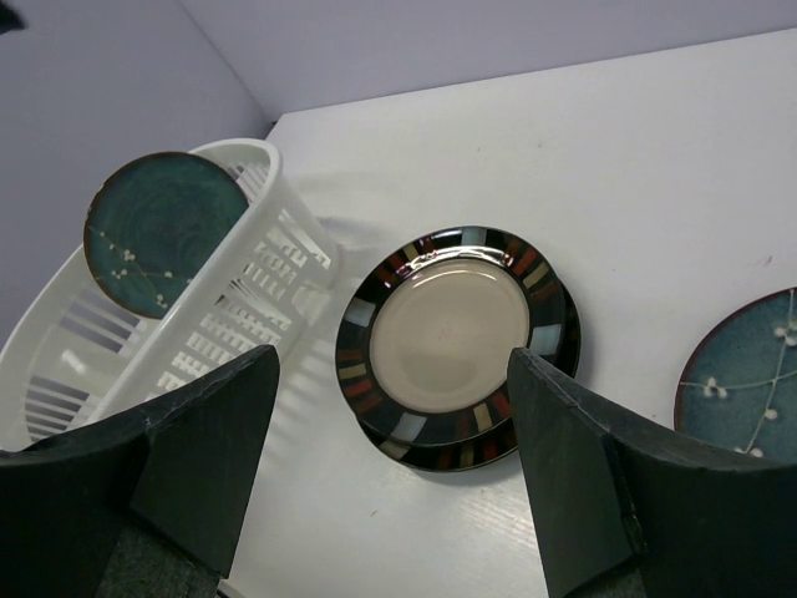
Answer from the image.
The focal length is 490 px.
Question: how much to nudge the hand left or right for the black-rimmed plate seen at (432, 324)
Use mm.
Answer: Right: 27mm.

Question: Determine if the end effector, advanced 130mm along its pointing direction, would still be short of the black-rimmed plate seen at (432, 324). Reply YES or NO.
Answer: YES.

